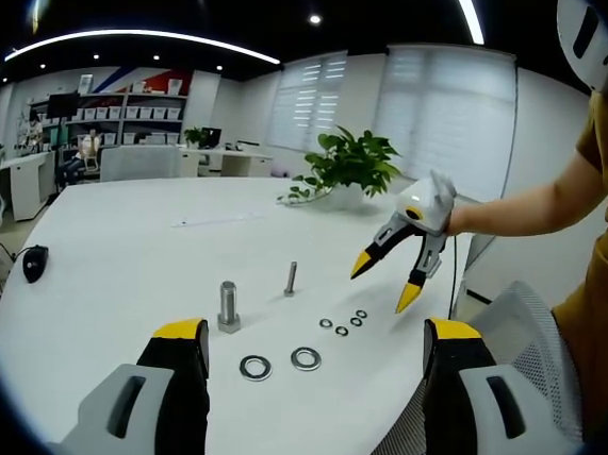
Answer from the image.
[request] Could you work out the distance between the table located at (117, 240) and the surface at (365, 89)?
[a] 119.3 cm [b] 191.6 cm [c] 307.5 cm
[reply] [c] 307.5 cm
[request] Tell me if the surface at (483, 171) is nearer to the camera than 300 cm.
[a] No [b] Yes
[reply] [b] Yes
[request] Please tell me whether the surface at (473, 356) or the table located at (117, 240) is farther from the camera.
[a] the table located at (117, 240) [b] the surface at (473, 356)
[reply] [a] the table located at (117, 240)
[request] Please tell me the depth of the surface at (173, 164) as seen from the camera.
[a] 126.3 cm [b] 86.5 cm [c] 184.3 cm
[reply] [a] 126.3 cm
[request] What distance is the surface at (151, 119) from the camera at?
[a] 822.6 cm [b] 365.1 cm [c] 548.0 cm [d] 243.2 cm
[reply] [b] 365.1 cm
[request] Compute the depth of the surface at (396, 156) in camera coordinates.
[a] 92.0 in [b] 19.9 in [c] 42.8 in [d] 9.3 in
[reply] [a] 92.0 in
